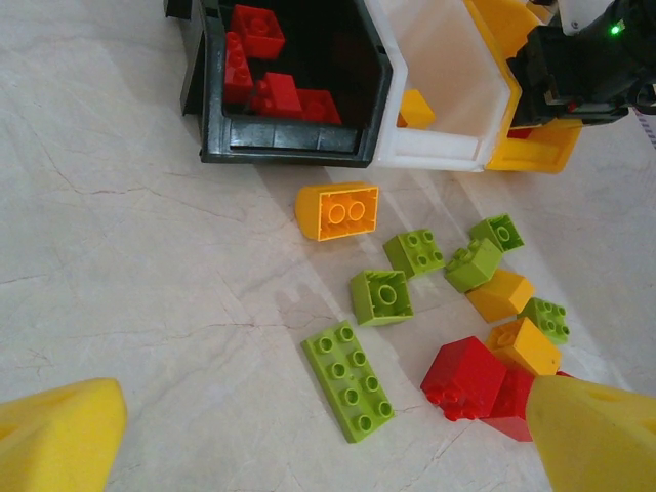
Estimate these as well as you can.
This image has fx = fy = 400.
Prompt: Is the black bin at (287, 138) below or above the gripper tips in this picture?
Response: above

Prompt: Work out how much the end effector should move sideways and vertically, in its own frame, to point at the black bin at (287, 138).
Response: 2.1 centimetres left; 2.5 centimetres up

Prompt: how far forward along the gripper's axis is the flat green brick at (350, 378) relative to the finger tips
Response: approximately 10.8 centimetres

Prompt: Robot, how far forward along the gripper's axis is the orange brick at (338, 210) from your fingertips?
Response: approximately 17.9 centimetres

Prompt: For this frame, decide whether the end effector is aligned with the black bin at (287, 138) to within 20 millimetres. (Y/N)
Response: N

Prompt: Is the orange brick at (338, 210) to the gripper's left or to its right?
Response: right

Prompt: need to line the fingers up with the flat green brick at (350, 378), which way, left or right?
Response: right

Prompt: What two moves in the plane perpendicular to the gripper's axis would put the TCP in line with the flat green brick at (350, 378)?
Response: 1.6 centimetres right; 9.9 centimetres down

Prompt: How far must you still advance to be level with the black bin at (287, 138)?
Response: approximately 17.9 centimetres

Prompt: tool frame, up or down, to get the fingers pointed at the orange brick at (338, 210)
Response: down

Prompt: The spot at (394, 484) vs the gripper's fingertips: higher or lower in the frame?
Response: lower

